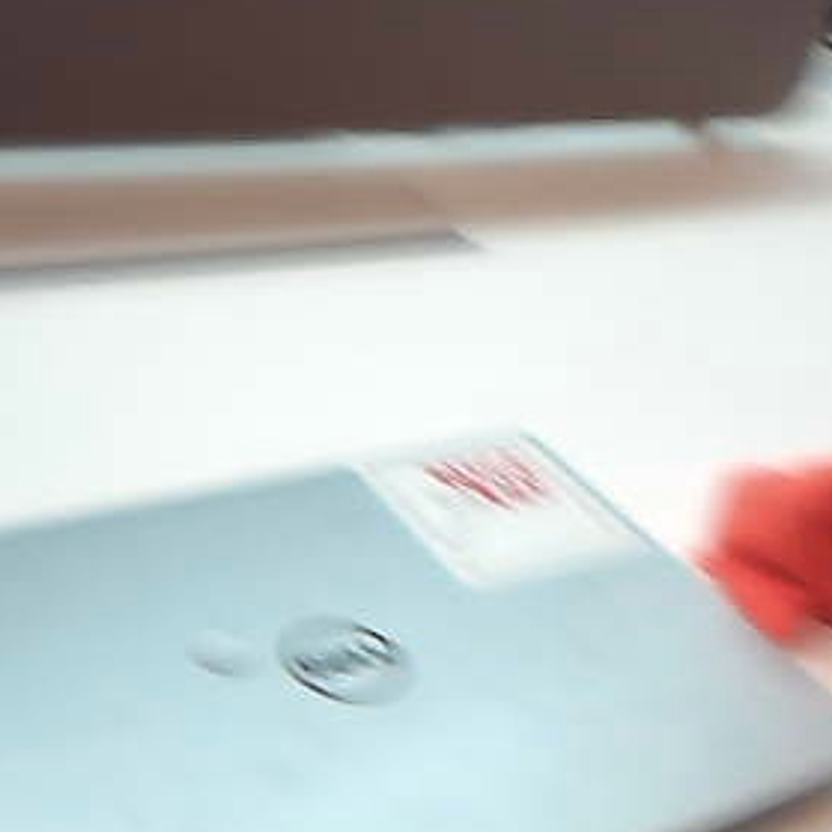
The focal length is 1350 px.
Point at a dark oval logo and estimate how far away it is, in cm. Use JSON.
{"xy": [347, 663], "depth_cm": 46.9}
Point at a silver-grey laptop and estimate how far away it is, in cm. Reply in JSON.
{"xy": [314, 726], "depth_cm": 44.0}
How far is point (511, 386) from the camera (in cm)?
70.4
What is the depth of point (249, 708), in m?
0.443
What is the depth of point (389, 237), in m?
0.838
